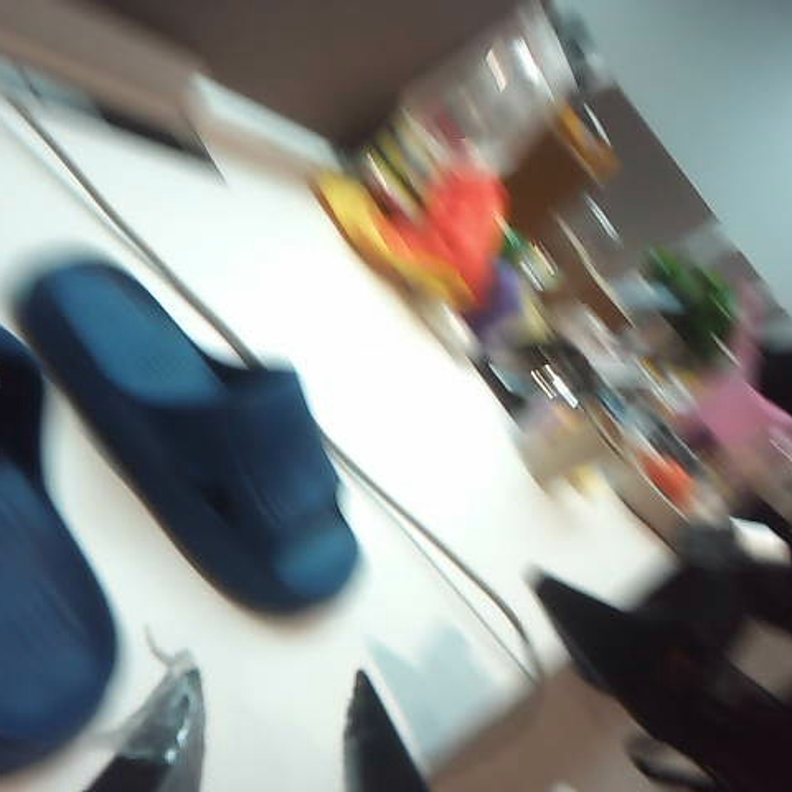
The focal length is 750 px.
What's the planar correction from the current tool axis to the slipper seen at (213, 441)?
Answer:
left by 65 millimeters, then down by 135 millimeters
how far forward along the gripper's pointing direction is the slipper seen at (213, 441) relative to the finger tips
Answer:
approx. 274 millimeters
